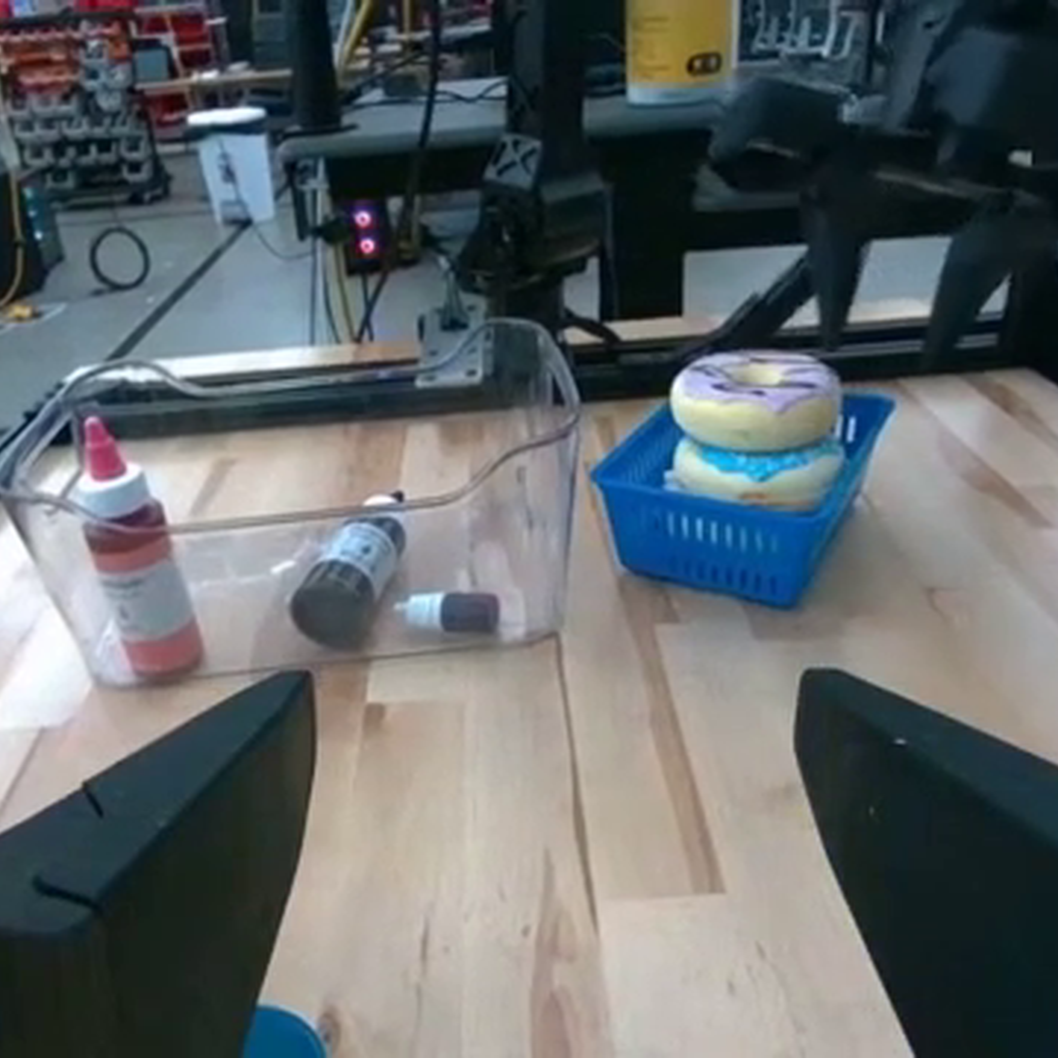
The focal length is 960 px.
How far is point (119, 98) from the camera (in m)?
4.966
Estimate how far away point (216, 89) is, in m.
5.089
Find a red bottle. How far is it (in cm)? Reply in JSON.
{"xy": [130, 542], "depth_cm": 40.1}
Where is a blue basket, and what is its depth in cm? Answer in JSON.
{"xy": [718, 545], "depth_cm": 44.6}
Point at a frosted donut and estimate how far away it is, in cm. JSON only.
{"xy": [750, 398], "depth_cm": 44.4}
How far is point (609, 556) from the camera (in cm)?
50.3
